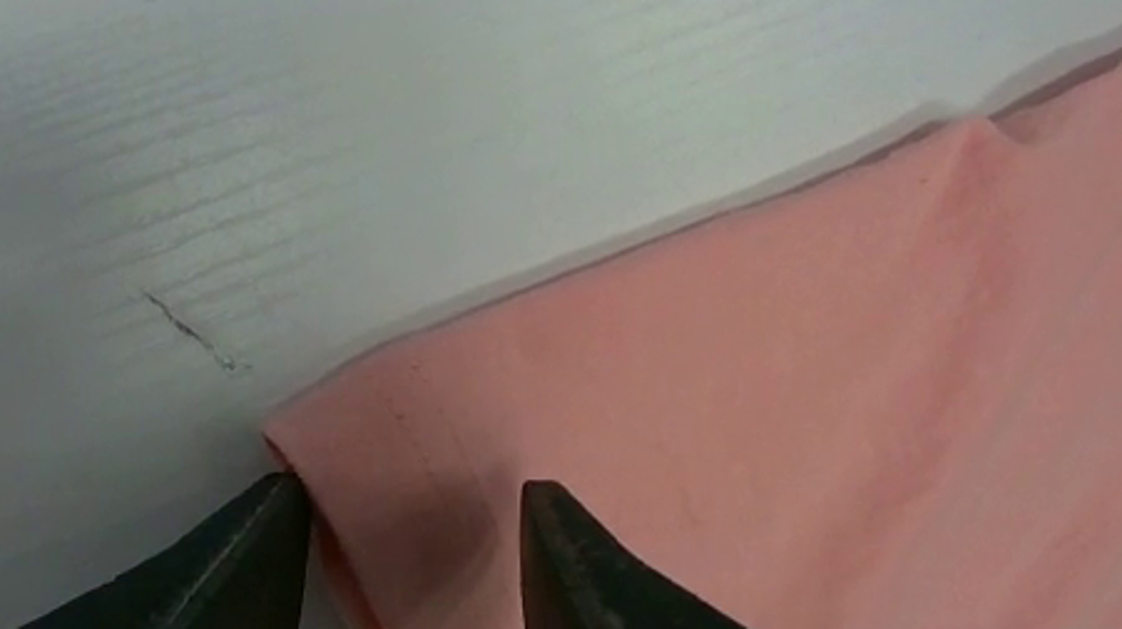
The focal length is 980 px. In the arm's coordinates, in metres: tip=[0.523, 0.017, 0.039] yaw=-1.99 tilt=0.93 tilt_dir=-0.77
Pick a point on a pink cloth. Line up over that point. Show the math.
Pink cloth: pixel (931, 396)
Where the gripper would land: (401, 494)
Offset right in the image ≈ 0.115 m
Offset up in the image ≈ 0.014 m
Image right, in the arm's axes = (cos(yaw), sin(yaw)) = (cos(-1.99), sin(-1.99)) = (-0.407, -0.913)
Image up, in the arm's axes = (-sin(yaw), cos(yaw)) = (0.913, -0.407)
Move = offset right × image right + offset up × image up = 0.115 × (-0.407, -0.913) + 0.014 × (0.913, -0.407) = (-0.034, -0.111) m
Target = tip + move = (0.523, 0.017) + (-0.034, -0.111) = (0.489, -0.094) m
Length of the move = √((-0.034)² + (-0.111)²) = 0.116 m
Lined up already (within 0.02 m)? 0.116 ≥ 0.02, so no
